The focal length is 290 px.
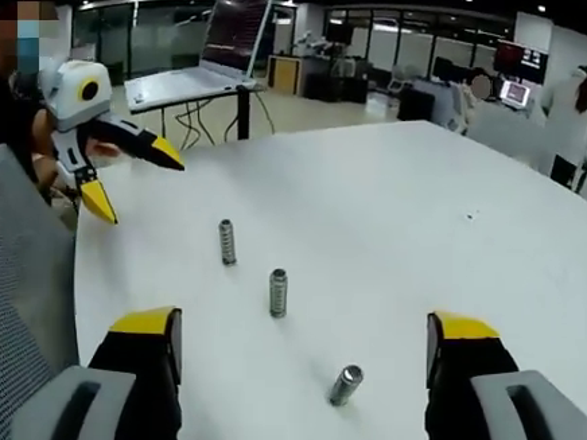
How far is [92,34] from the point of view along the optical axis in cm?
372.4

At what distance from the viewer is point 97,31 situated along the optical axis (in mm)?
3745

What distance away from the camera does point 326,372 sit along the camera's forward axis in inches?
8.69

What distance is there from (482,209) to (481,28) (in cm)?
539.6

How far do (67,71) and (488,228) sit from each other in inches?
25.19

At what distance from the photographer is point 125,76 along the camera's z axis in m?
4.518

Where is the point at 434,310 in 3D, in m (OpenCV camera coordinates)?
(0.155, 0.104, 0.279)

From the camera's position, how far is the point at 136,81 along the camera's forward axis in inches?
24.21

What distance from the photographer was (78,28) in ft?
11.529

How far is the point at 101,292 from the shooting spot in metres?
0.259

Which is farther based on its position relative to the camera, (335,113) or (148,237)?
(335,113)

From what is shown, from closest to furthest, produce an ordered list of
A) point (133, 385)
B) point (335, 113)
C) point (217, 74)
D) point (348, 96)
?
point (133, 385)
point (217, 74)
point (335, 113)
point (348, 96)

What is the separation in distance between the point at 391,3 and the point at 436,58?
149.6 cm

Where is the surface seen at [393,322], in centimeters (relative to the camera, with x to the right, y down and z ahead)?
(10.1, 10.7, 26.7)

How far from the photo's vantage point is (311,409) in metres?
0.190

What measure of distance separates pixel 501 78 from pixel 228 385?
3.711 meters

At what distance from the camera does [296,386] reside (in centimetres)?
20.8

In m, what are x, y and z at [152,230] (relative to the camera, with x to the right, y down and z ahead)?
(-0.194, 0.018, 0.360)

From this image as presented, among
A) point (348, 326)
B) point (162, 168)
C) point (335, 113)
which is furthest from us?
point (335, 113)

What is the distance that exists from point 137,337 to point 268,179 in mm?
452

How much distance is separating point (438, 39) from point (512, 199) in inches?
208.57

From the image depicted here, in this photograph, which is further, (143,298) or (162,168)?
(162,168)

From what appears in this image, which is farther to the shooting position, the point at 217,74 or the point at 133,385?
the point at 217,74
